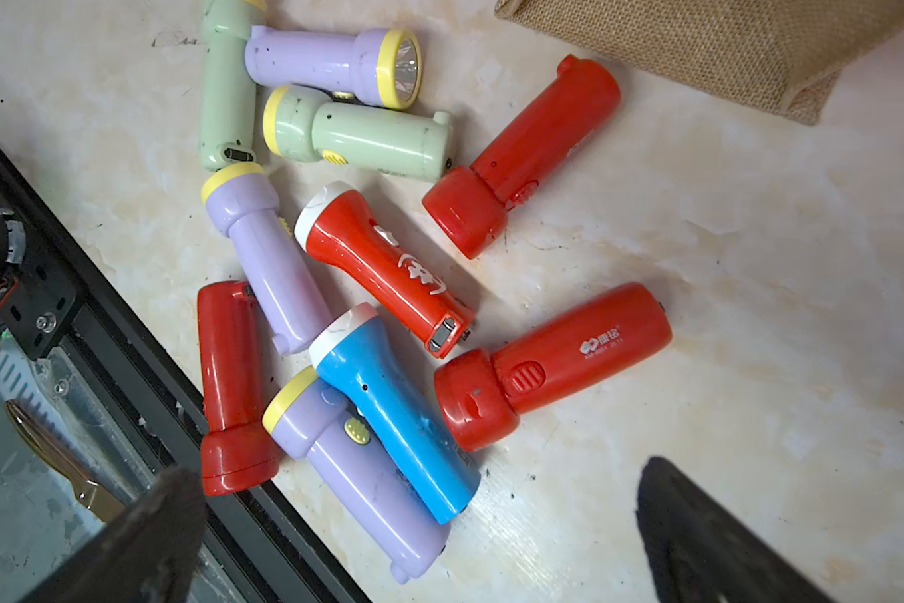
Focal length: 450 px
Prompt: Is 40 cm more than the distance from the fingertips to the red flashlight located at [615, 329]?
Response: yep

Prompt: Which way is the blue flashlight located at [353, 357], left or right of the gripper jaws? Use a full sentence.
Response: Relative to the gripper, the blue flashlight located at [353, 357] is on the left.

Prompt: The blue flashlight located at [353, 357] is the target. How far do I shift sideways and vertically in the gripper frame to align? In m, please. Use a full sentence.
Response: In the gripper frame, pointing the fingers straight at the blue flashlight located at [353, 357] calls for a shift of 0.039 m to the left and 0.082 m down.

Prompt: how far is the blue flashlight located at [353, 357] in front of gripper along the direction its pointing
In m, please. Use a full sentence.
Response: Along the tool axis, the blue flashlight located at [353, 357] sits beyond the tool tip by 0.135 m.

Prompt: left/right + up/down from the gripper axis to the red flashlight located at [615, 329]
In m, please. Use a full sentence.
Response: To line the gripper up with the red flashlight located at [615, 329] in its own frame, it should move 0.096 m to the right and 0.050 m down.

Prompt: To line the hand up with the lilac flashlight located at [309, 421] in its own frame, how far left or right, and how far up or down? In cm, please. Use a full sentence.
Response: The alignment correction needed for the lilac flashlight located at [309, 421] in the tool frame is 6.5 cm to the left and 11.7 cm down.

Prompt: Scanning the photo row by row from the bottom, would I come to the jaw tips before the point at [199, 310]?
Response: Yep.

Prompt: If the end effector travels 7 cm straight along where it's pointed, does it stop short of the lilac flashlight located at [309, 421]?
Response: yep

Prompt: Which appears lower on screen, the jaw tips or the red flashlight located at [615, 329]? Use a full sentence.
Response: In the picture, the jaw tips appear lower than the red flashlight located at [615, 329].

